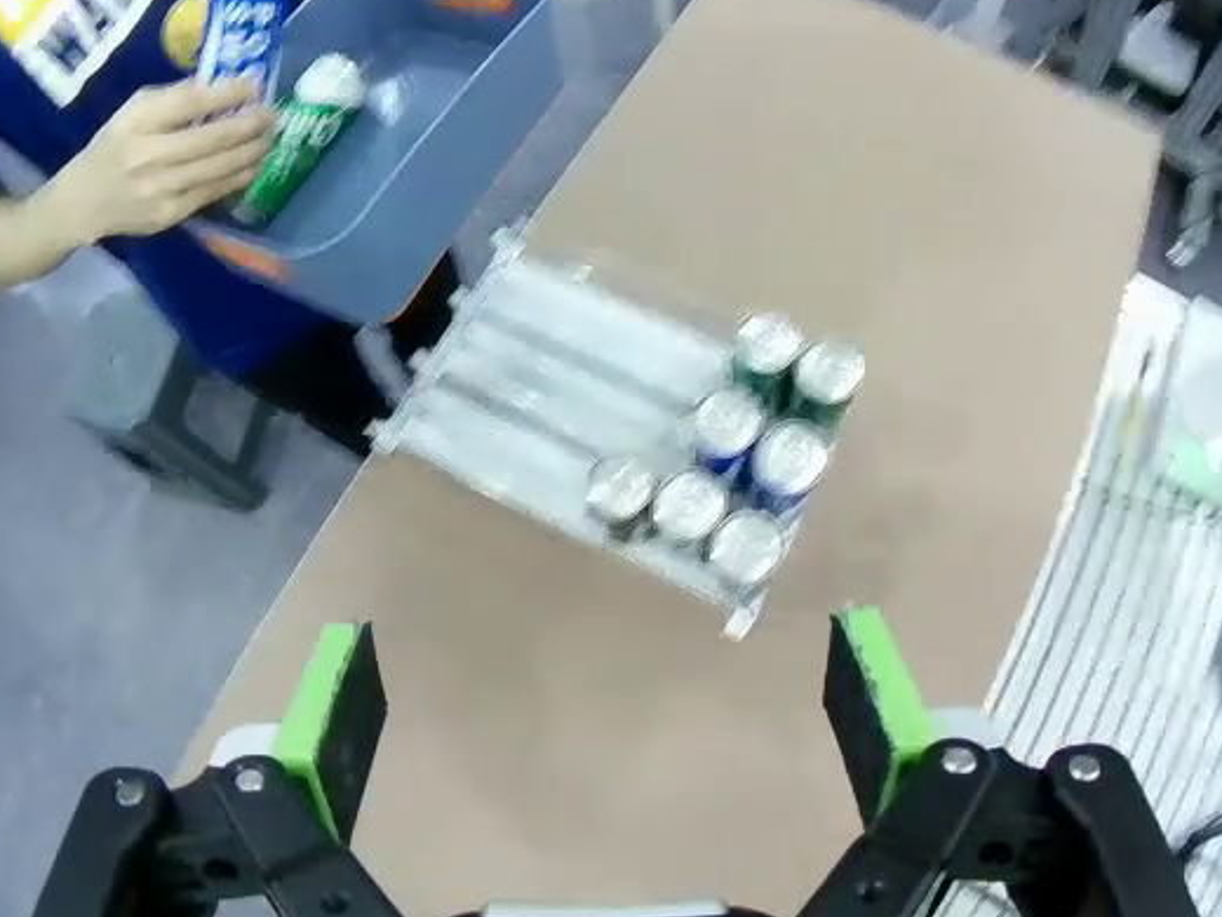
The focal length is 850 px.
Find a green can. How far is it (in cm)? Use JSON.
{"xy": [767, 349], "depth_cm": 63.1}
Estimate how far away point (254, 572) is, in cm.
165.3
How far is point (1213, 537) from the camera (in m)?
0.78
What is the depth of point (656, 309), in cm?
81.0
